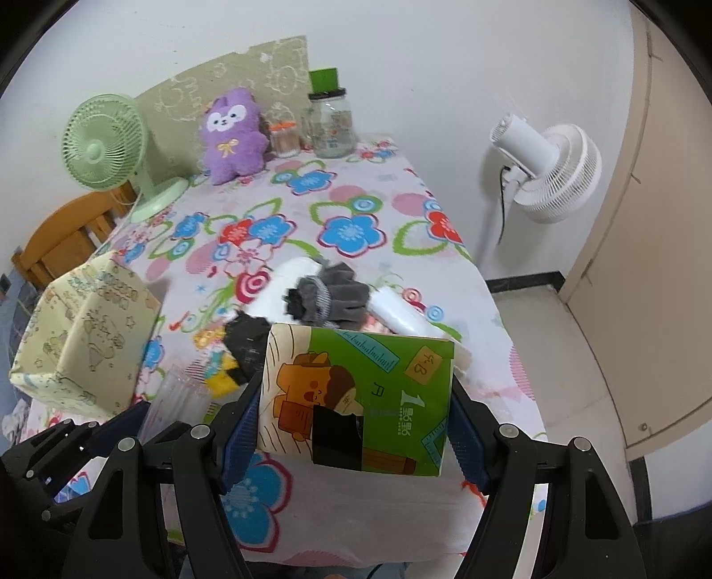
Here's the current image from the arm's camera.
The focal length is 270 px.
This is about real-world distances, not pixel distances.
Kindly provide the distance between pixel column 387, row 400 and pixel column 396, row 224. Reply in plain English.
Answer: Around 10.7 in.
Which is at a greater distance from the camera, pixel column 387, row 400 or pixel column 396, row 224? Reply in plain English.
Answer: I think pixel column 396, row 224.
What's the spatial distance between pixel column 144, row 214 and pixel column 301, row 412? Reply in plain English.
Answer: It comes to 24.6 in.
